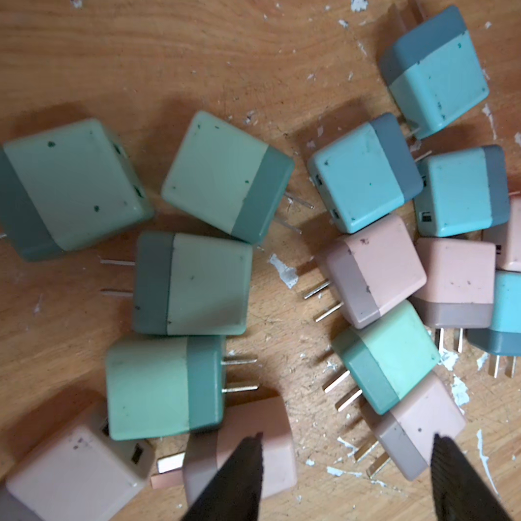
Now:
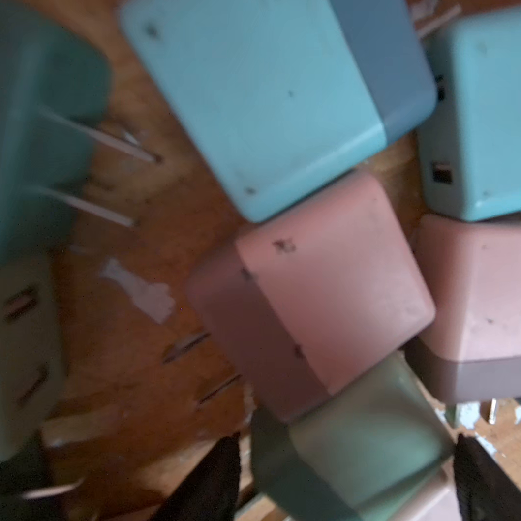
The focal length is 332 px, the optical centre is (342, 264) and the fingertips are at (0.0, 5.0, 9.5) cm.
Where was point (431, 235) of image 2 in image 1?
[422, 245]
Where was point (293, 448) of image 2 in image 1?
[362, 342]
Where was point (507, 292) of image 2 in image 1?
[459, 269]
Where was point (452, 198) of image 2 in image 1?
[431, 227]
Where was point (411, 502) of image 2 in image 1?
[419, 385]
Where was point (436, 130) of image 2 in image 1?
[423, 198]
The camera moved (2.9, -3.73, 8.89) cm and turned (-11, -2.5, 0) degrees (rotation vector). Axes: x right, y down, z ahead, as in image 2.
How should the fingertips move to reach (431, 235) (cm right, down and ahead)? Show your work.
Same point in image 1: (422, 245)
Lens distortion: small
Without the rotation = (422, 245) rotated by (11, 2.5, 0) degrees = (440, 179)
Shift in y = 179 − 235 = -56 px
Pixels from centre = 179 − 264 = -85 px
Depth = (focal length × move down − pixels from centre × move ahead) / shift = (332 × (-3.73) − (-85) × 8.89) / (-56) = (-1238.36 − (-755.65)) / (-56) = -482.71 / (-56) = 8.6 cm
Right of the camera = (x − centre x) × depth / focal length = (431 − 342) × 8.6 / 332 = 2.3 cm
Down from the camera = (y − centre y) × depth / focal length = (235 − 264) × 8.6 / 332 = -0.8 cm
Offset = (right, down, depth) − fingertips = (2.3, -0.8, 8.6) − (0.0, 5.0, 9.5) = (2.3, -5.8, -0.9) cm
If I closed now, would that point be between the fingertips? no
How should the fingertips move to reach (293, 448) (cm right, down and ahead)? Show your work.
Same point in image 1: (362, 342)
Lens distortion: small
Without the rotation = (362, 342) rotated by (11, 2.5, 0) degrees = (376, 277)
Shift in y = 277 − 448 = -171 px
Pixels from centre = 277 − 264 = 13 px
Depth = (focal length × move down − pixels from centre × move ahead) / shift = (332 × (-3.73) − 13 × 8.89) / (-171) = (-1238.36 − 115.57) / (-171) = -1353.93 / (-171) = 7.9 cm
Right of the camera ≈ -1.2 cm
Down from the camera ≈ 4.1 cm
Offset = (right, down, depth) − fingertips = (-1.2, 4.1, 7.9) − (0.0, 5.0, 9.5) = (-1.2, -0.9, -1.6) cm
If I closed now, would that point be between the fingertips? maybe
